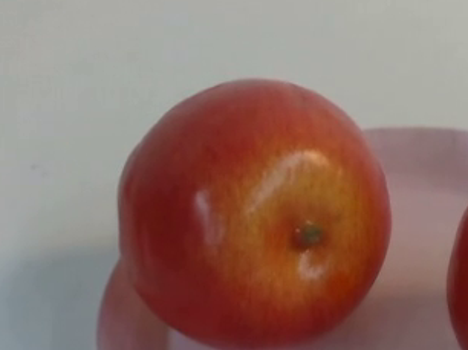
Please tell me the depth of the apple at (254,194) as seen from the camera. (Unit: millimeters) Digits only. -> 223
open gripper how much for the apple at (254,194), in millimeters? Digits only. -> 70
